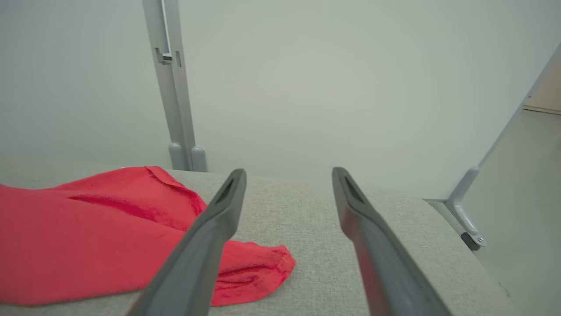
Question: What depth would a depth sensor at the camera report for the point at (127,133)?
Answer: Around 635 millimetres

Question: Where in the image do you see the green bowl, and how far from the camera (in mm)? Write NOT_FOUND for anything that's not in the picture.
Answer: NOT_FOUND

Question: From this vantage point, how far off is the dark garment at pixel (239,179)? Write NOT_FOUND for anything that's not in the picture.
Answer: NOT_FOUND

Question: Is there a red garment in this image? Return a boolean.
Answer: True

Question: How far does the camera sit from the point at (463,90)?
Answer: Around 563 millimetres

